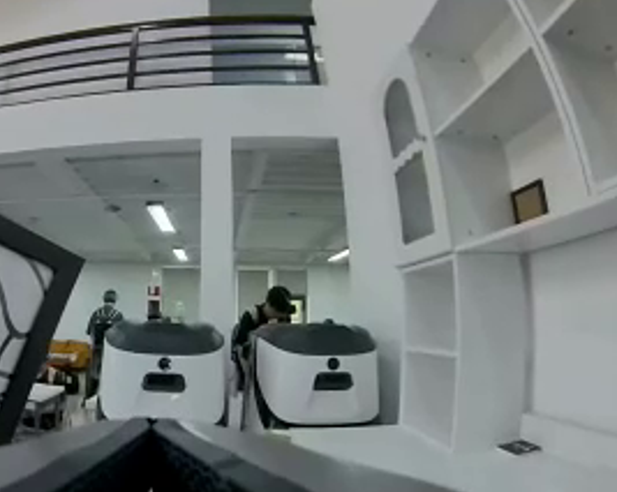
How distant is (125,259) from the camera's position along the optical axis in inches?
177.33

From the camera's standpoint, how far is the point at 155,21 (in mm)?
2571

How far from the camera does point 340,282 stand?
19.459ft

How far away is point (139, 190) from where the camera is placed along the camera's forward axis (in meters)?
3.486

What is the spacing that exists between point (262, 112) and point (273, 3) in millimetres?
1771

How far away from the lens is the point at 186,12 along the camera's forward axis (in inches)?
109.55

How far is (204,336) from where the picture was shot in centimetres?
133.7

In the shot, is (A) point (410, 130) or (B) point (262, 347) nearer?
(A) point (410, 130)

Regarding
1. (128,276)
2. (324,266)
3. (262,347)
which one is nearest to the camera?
(262,347)

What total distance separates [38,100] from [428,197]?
292.5 cm

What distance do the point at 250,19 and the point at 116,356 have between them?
296.2 centimetres

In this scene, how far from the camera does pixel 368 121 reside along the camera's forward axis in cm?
200.7

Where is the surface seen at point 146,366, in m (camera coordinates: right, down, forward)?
(-0.572, 0.459, 1.157)

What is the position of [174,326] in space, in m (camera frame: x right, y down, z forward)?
(-0.512, 0.327, 1.293)

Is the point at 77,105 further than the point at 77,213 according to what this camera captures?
No

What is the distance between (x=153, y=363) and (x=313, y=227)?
412.0 cm

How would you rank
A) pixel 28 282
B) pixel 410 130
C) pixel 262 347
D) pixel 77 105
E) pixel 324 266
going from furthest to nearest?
1. pixel 324 266
2. pixel 77 105
3. pixel 262 347
4. pixel 410 130
5. pixel 28 282

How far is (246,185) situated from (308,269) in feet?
8.405

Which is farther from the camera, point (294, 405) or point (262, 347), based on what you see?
point (262, 347)

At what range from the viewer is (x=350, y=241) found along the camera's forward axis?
2372mm

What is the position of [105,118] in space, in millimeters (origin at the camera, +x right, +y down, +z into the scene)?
(-1416, -978, 2174)

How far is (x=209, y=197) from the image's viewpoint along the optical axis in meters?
2.268

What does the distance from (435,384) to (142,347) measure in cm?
103.2
